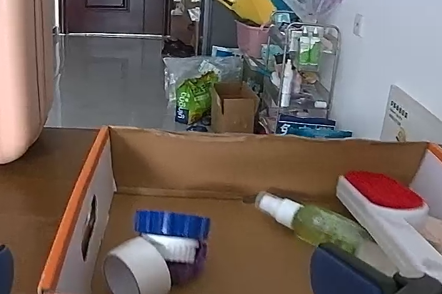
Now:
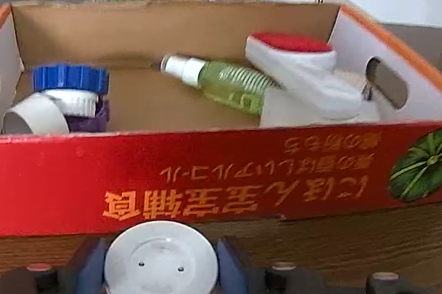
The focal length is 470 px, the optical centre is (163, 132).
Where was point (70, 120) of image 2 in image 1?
[172, 266]
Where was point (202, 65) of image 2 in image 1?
[296, 208]
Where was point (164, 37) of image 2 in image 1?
[256, 170]
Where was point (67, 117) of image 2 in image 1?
[169, 263]
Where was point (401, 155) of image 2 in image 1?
out of view
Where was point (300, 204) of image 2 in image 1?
out of view
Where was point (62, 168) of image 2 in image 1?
out of view
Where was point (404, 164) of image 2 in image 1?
out of view
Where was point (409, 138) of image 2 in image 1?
out of view
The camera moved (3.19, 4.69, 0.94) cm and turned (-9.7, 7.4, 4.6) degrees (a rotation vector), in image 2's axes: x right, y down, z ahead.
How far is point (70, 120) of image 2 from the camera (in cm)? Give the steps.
Match in image 1: (172, 266)
Lens distortion: small
Corrected for the turn = (172, 266) rotated by (9.7, -7.4, -4.6) degrees = (119, 185)
Shift in y = 185 - 120 = 65 px
Pixels from centre = 185 - 132 = 53 px
Depth = (focal length * move down - pixels from centre * move ahead) / shift = (470 * 4.69 - 53 * 0.94) / 65 = (2204.3 - 49.82) / 65 = 2154.48 / 65 = 33.1 cm
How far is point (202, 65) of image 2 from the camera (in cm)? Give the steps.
Match in image 1: (296, 208)
Lens distortion: too large to triangulate
Estimated depth ≈ 39.7 cm
